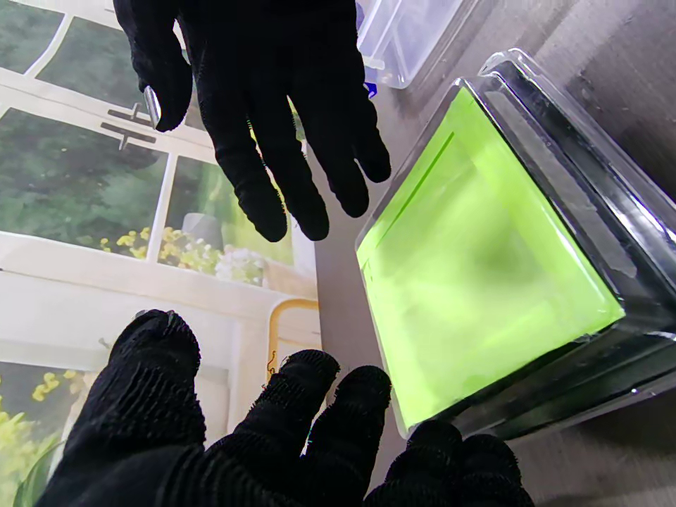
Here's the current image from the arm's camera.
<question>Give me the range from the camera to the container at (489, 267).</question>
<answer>15.6 centimeters.</answer>
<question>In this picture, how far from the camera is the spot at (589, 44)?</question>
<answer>19.7 centimeters.</answer>
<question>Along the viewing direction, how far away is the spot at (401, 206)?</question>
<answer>21.9 centimeters.</answer>
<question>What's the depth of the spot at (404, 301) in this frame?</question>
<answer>20.2 centimeters.</answer>
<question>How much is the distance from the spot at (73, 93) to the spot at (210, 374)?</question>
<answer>44.6 centimeters.</answer>
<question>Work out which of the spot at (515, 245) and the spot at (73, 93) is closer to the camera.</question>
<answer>The spot at (515, 245).</answer>
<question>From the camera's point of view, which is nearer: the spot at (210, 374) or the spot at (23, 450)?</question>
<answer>The spot at (23, 450).</answer>
